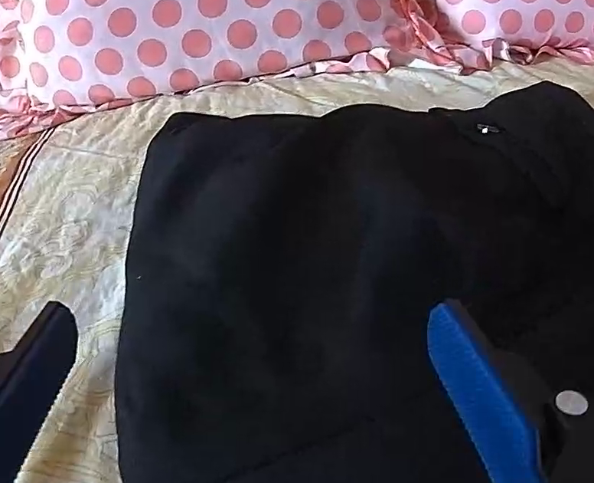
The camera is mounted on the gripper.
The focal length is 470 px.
**the depth at the spot at pixel column 432, row 430, in m?**
roughly 0.131 metres

**How far into the scene is the spot at pixel column 576, row 44, counting from the camera, in m?**
roughly 0.463 metres

**Determine whether the spot at pixel column 577, row 343 is located at a distance greater than 0.2 metres from the camera. Return a boolean.**
false

**Is the spot at pixel column 535, row 35 nearer to the camera than the spot at pixel column 533, row 162, or the other way round?**
the spot at pixel column 533, row 162

**What distance separates the spot at pixel column 530, row 297 from the camera, in m?**
roughly 0.163 metres

**Could you work out the distance between the spot at pixel column 530, row 297 and the spot at pixel column 576, row 44, in m?**
roughly 0.468 metres

**What's the length of the vector from the spot at pixel column 535, row 35 to the spot at pixel column 432, row 430, in m?**
roughly 0.487 metres

**distance from camera to the spot at pixel column 305, row 36, in m?**
roughly 0.424 metres

